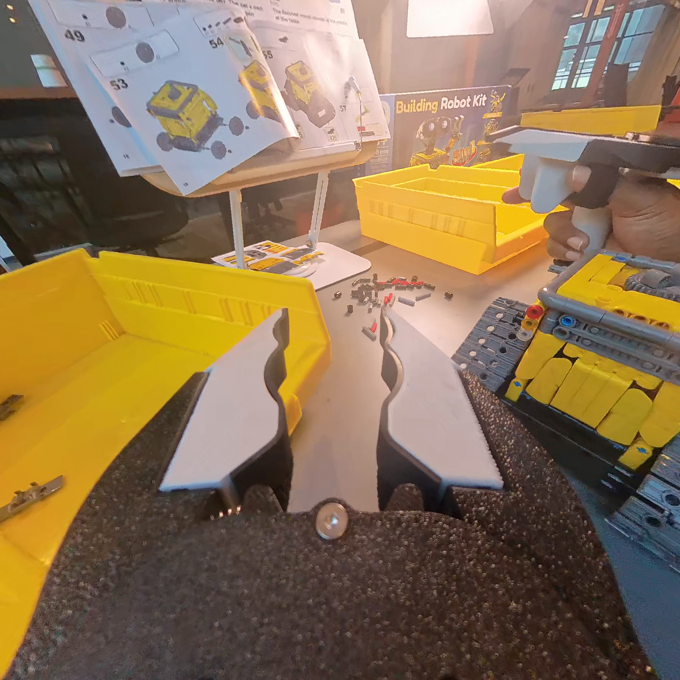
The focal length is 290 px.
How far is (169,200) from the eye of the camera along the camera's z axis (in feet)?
6.086

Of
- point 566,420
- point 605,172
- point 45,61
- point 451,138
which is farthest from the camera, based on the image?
point 45,61

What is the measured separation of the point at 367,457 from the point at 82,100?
370 mm

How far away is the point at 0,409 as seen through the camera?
0.824 feet

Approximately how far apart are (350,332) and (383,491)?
0.183 metres

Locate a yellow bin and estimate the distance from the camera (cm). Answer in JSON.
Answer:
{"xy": [110, 353], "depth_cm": 32.3}

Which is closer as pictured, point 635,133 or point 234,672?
point 234,672

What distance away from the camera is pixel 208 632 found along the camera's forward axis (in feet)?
0.131

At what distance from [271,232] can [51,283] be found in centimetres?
223.0

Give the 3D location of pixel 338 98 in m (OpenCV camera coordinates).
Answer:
(-0.002, -0.319, 0.377)

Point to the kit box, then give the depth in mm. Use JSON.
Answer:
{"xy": [445, 125], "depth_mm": 595}

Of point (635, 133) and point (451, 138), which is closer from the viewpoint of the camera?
point (635, 133)

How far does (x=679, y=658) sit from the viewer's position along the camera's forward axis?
0.126 m

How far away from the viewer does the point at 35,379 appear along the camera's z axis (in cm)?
28.3

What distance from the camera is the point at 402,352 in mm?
103

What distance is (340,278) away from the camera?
43.4 cm

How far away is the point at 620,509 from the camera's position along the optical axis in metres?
0.147

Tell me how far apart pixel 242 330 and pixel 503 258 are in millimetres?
402

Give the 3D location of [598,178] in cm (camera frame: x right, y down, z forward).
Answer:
(20.6, -12.9, 22.7)
